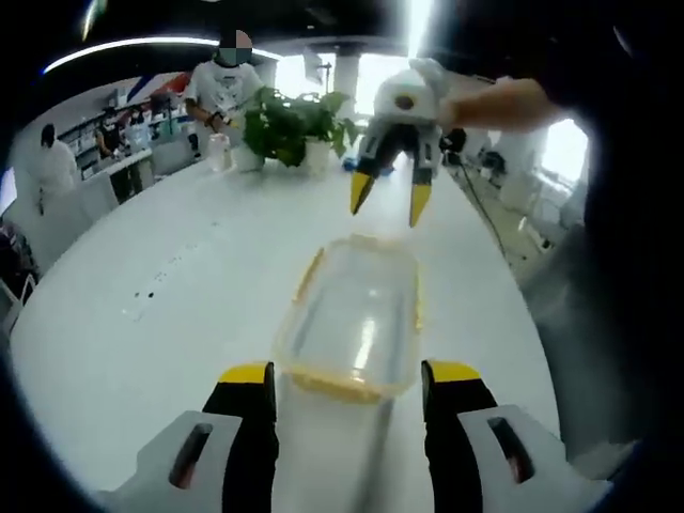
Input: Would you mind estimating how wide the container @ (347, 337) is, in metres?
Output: 0.156 metres
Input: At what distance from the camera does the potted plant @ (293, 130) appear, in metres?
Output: 0.547 metres
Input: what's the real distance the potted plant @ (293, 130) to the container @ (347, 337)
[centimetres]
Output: 55.2 centimetres
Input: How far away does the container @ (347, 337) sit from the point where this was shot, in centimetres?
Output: 24.5 centimetres
